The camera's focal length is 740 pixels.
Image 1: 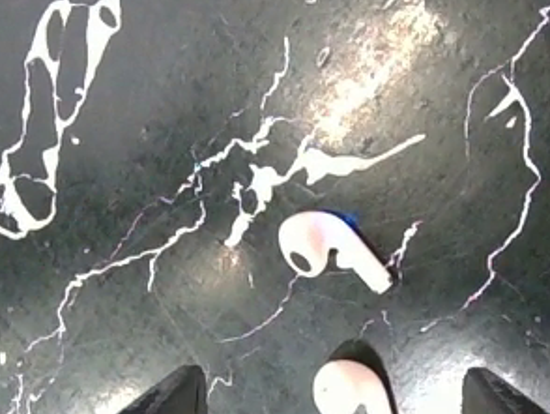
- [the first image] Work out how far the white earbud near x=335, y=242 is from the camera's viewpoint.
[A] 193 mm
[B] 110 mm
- A
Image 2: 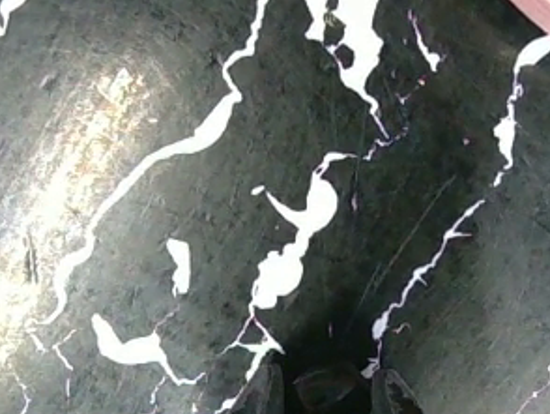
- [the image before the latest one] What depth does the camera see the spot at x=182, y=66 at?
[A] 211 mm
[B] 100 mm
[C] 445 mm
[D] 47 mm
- A
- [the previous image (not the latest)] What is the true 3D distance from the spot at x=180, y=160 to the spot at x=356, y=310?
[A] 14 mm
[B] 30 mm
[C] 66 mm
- C
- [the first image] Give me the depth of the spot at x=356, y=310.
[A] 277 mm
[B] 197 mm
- B
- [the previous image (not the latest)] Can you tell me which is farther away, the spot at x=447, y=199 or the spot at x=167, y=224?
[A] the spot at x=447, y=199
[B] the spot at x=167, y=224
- B
